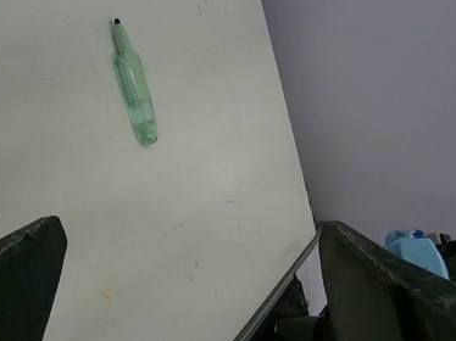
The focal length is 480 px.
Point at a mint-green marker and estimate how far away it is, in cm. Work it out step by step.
Location: (131, 71)
Endpoints: (117, 18), (148, 143)
Size in pixels = sqrt((148 - 117)**2 + (143 - 18)**2) = 129 px
Actual size ~ 11.6 cm
Depth = focal length * actual size / size in pixels = 480 * 11.6 / 129 = 43.2 cm
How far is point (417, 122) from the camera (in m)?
0.722
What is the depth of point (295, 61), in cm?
77.8
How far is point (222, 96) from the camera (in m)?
0.584
